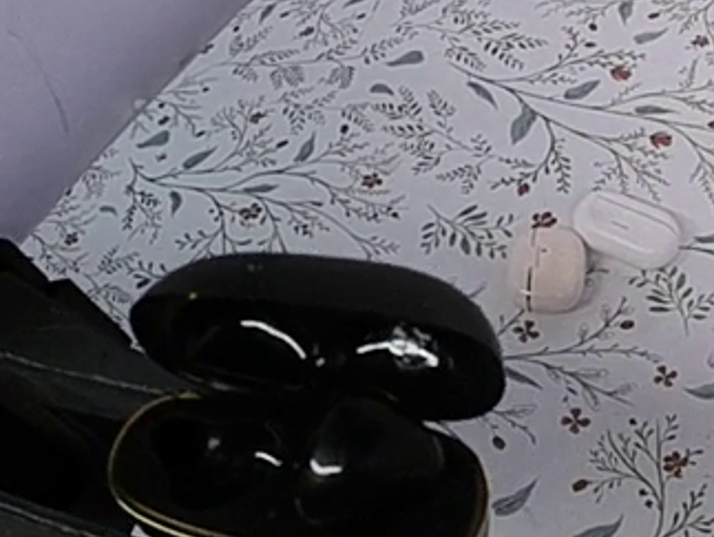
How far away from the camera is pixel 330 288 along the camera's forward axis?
0.101 metres

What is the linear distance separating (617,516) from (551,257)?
148 mm

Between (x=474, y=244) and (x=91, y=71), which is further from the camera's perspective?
(x=91, y=71)

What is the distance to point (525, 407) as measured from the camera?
0.392 metres

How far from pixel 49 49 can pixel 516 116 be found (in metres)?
0.432

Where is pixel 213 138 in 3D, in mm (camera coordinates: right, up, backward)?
(-118, 108, -611)

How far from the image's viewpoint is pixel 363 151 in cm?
54.8

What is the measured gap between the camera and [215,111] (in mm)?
633

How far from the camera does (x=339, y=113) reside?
58.3 cm

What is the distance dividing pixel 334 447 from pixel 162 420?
2.8cm

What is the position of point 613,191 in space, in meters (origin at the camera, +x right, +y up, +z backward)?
(0.164, 0.049, -0.462)

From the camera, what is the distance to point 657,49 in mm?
526

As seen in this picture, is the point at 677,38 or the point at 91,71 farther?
the point at 91,71

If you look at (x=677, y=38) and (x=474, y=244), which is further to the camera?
(x=677, y=38)

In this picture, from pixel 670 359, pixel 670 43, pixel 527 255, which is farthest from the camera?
pixel 670 43

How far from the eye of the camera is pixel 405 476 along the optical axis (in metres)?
0.092

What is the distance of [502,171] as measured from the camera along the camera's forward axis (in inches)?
19.57

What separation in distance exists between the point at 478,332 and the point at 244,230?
449mm

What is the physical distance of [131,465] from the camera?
101 millimetres

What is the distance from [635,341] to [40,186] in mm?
560

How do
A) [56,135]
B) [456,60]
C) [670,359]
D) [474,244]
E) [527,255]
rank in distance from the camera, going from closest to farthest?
[670,359] → [527,255] → [474,244] → [456,60] → [56,135]

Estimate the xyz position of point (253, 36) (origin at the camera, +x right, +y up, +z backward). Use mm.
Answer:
(-97, 221, -691)

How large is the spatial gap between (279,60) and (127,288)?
0.254 m
